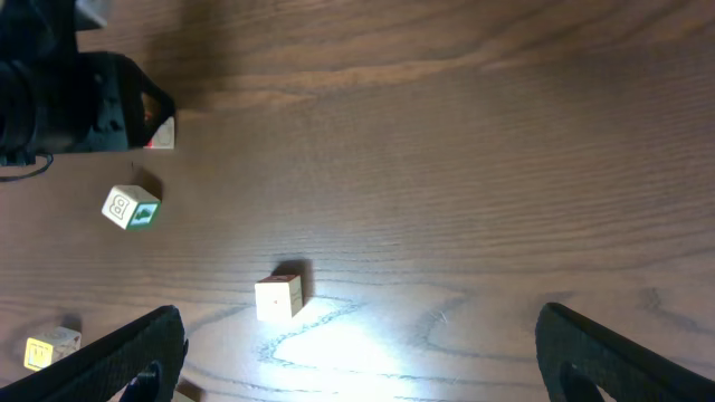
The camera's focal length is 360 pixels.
Query: Where's the pale block at pixel (53, 345) relative to you, gripper frame, all three ways? Use a full sentence.
Result: Expressed in the hand's own frame, the displacement to the pale block at pixel (53, 345) is 28.9 cm left, 19.9 cm down and 18.0 cm forward.
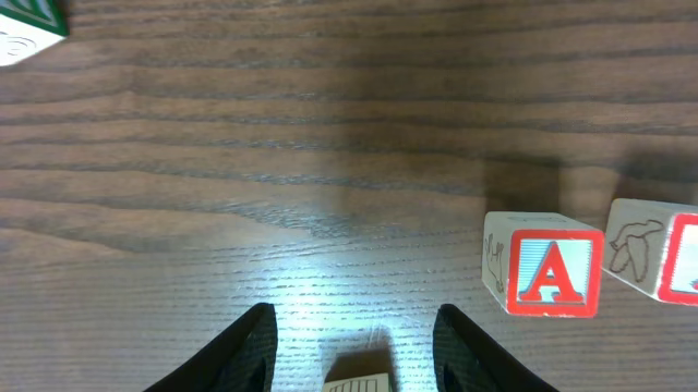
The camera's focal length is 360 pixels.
Query: Where's the block at pixel (541, 246) relative to you, gripper frame, all three ways? Use a full sentence.
Result: Expressed in the hand's own frame, the displacement to the block at pixel (541, 246) is 6.2 cm right, 0.8 cm up and 2.4 cm forward.
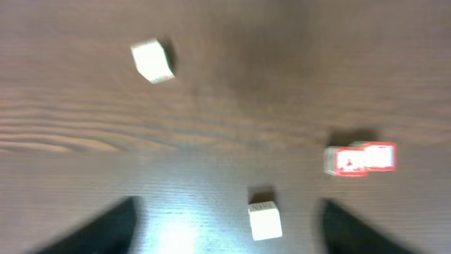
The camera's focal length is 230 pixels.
Query: Where's the block at pixel (263, 211) relative to you, gripper frame, all three ways? Use a full sentence.
Result: Expressed in the hand's own frame, the displacement to the block at pixel (263, 211) is 4.0 cm right, 11.7 cm down and 11.0 cm forward.
